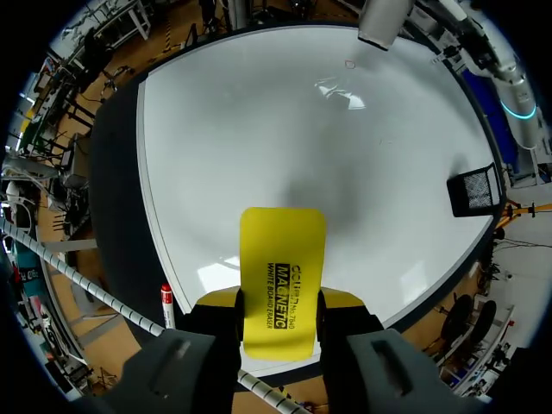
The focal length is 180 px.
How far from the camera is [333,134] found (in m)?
0.218

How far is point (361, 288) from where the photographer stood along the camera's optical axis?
8.21 inches

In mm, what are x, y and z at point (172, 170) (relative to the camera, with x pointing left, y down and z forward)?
(145, -55, 208)

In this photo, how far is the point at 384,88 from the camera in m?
0.228

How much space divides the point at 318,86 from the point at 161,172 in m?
0.258

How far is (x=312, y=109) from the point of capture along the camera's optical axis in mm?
219

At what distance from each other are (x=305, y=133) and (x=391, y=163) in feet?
0.427

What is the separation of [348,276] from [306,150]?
167 millimetres

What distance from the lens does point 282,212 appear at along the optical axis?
0.318 feet

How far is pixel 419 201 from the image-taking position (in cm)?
21.8

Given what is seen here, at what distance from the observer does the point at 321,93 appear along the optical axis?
222 mm

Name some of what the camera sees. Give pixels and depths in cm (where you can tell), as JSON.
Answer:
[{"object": "black mesh holder", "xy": [473, 191]}, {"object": "probe", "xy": [384, 21]}, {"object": "marker", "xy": [166, 304], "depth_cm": 19.2}, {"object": "eraser", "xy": [280, 276], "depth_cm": 9.7}]

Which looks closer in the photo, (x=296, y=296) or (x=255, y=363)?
(x=296, y=296)

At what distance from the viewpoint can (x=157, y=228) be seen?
20.2 centimetres

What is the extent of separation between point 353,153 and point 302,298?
0.640 ft

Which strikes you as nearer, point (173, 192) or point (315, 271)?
point (315, 271)

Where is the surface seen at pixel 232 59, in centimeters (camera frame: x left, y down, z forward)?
(8.2, -26.0, 22.2)

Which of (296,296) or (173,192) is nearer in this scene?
(296,296)
